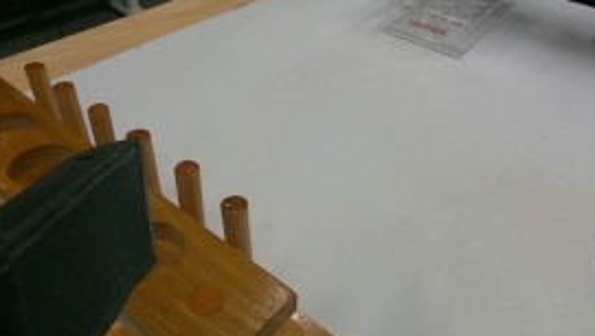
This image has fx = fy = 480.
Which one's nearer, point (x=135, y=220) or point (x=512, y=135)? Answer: point (x=135, y=220)
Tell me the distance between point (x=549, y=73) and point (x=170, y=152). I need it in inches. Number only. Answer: 12.7
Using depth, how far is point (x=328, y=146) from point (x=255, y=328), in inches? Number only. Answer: 8.0
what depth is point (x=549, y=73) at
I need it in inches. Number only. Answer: 15.7
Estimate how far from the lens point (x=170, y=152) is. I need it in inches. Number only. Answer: 12.4
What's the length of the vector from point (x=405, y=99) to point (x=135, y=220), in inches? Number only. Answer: 12.1
